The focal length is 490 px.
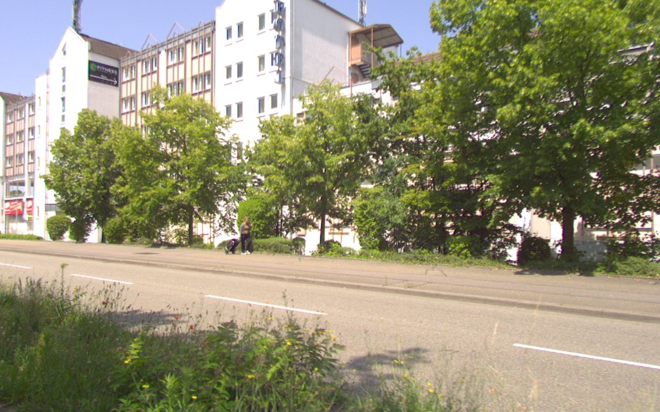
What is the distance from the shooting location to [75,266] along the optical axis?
1680cm

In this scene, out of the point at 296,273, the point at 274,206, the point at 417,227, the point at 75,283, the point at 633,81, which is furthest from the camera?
the point at 274,206

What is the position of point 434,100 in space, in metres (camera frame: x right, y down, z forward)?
(3.26, -3.24, 15.90)

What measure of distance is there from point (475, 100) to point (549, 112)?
303 cm

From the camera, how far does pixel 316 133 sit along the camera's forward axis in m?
18.6

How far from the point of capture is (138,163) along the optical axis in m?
25.2

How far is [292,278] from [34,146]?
55.8 m

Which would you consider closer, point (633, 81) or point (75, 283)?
point (75, 283)

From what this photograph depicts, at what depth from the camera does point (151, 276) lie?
13929 mm

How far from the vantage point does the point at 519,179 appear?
14665mm

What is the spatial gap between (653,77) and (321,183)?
1190 cm

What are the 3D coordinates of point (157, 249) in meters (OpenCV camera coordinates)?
(-9.16, 2.24, 25.14)

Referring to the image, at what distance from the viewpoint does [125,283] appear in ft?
38.4

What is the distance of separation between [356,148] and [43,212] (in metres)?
39.7

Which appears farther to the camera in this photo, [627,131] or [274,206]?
[274,206]

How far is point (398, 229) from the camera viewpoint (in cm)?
1875

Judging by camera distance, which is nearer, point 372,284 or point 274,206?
point 372,284

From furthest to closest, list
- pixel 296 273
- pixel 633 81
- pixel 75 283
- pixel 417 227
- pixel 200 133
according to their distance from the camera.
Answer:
pixel 200 133 > pixel 417 227 > pixel 296 273 > pixel 633 81 > pixel 75 283

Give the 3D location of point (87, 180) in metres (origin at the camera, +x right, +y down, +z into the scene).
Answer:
(-14.48, -1.49, 27.94)

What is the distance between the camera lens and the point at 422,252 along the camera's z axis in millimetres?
16914

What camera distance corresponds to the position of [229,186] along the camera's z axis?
24.7 metres

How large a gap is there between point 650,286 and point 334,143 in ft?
42.3

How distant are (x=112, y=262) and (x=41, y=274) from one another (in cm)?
494
